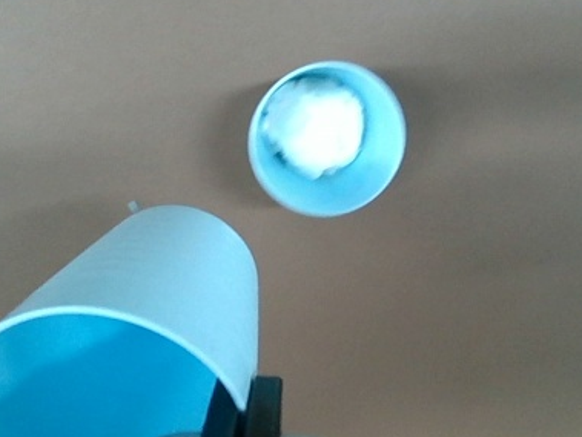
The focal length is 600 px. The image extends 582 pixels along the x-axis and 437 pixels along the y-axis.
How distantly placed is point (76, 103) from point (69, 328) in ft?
0.632

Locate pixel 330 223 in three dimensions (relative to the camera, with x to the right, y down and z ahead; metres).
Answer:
(0.026, 0.003, 0.392)

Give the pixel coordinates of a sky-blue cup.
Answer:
[122, 331]

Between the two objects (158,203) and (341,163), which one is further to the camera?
(158,203)

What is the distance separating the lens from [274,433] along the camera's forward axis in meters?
0.133

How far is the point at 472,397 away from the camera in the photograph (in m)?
0.442

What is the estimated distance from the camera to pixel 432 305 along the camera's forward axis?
417 mm

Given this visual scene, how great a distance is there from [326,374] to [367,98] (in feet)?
0.668

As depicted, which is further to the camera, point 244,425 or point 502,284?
point 502,284

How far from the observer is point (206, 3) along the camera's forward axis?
34.5cm

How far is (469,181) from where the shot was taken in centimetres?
39.2

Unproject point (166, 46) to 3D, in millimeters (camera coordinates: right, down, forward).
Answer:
(-74, -102, 350)

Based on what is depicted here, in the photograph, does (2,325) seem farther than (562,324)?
No

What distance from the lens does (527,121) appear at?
1.258 ft

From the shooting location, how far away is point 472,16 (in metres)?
0.361

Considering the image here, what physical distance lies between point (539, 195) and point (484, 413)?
0.557 ft

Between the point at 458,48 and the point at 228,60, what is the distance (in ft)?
0.465

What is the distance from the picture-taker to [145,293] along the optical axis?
0.469 ft
